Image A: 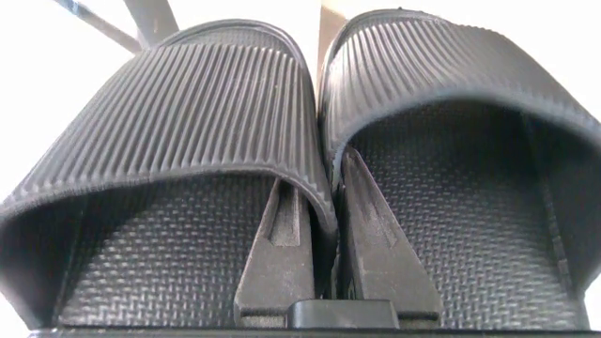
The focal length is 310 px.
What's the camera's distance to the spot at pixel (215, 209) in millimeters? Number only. 105
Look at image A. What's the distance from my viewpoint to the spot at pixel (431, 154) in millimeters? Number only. 125
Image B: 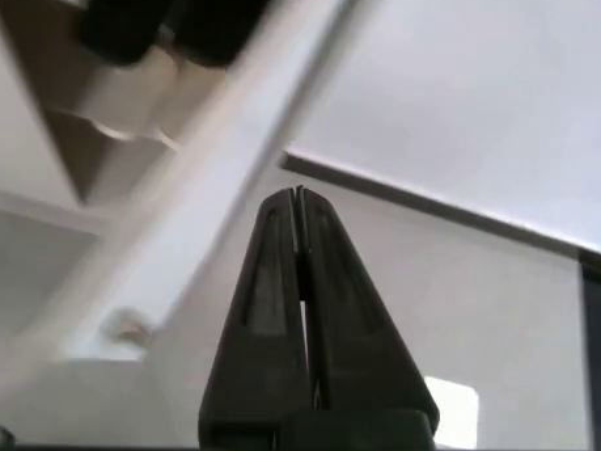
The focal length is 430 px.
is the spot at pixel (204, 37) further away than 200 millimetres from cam Yes
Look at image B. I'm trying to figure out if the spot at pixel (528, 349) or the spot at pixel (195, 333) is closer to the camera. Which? spot at pixel (195, 333)
